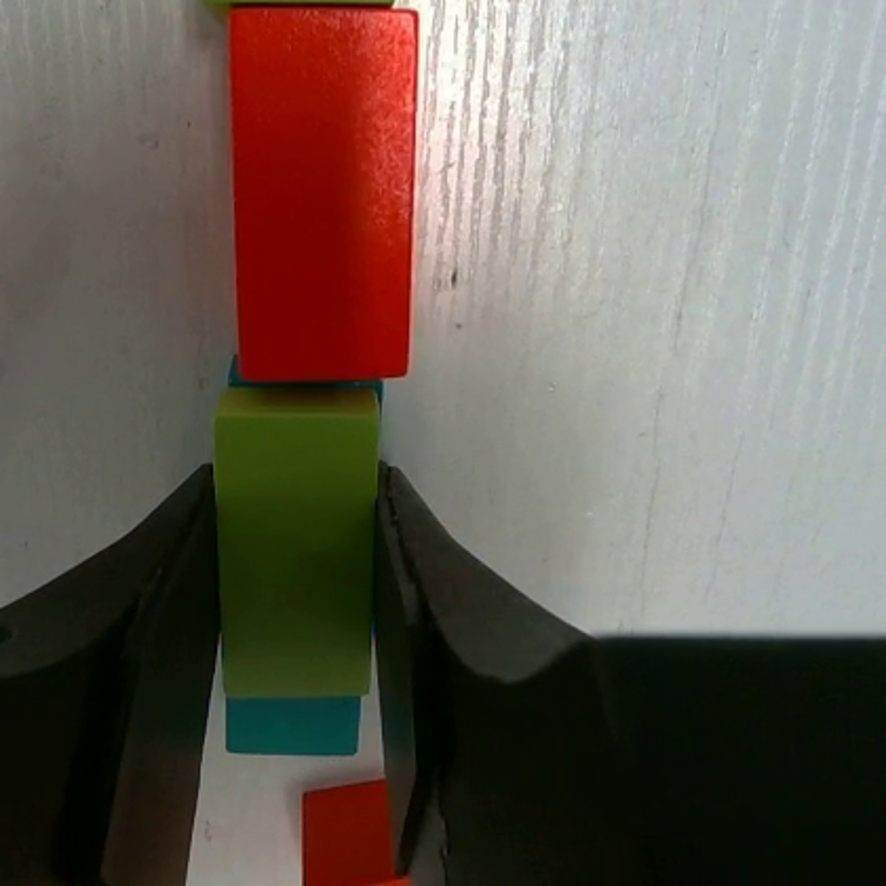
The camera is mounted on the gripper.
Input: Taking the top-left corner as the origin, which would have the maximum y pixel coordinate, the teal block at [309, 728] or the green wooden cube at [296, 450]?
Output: The teal block
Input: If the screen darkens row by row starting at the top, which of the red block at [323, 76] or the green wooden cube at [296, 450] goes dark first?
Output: The red block
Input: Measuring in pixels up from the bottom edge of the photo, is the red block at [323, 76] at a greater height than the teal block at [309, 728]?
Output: Yes
